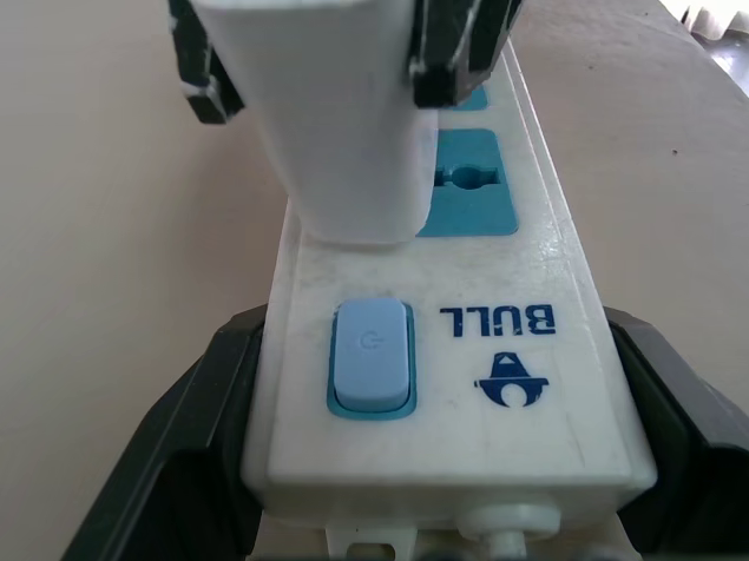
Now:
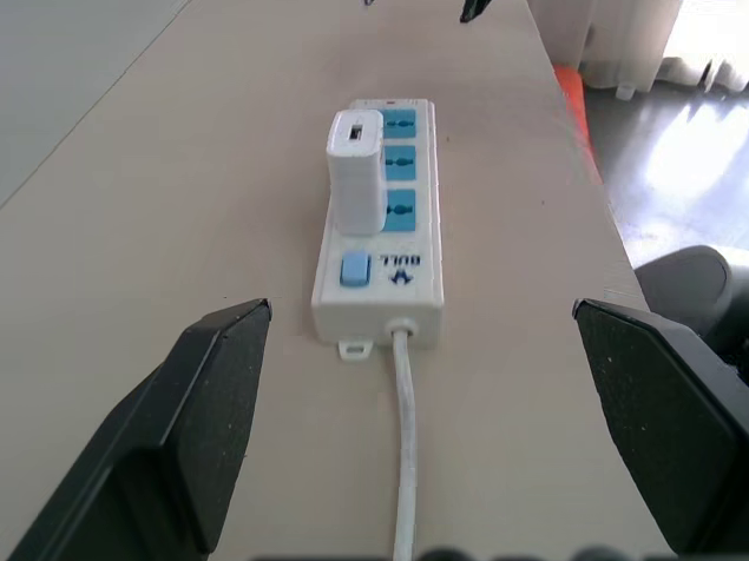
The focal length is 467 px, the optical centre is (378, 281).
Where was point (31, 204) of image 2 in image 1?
out of view
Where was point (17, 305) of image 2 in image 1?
out of view
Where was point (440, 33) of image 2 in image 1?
out of view
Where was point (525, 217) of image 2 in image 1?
[657, 223]
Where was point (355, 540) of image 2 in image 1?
out of view
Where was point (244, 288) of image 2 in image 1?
[67, 444]
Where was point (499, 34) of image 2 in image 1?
out of view
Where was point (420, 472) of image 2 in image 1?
out of view
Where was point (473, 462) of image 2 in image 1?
out of view
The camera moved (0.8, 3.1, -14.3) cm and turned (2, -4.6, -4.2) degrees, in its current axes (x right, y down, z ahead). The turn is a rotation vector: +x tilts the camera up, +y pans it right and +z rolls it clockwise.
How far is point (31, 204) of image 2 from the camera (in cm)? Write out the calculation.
Same point in image 1: out of view, so can't triangulate
Estimated depth ≈ 30.8 cm
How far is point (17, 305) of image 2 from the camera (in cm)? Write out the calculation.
Same point in image 1: out of view, so can't triangulate
Estimated depth ≈ 25.2 cm
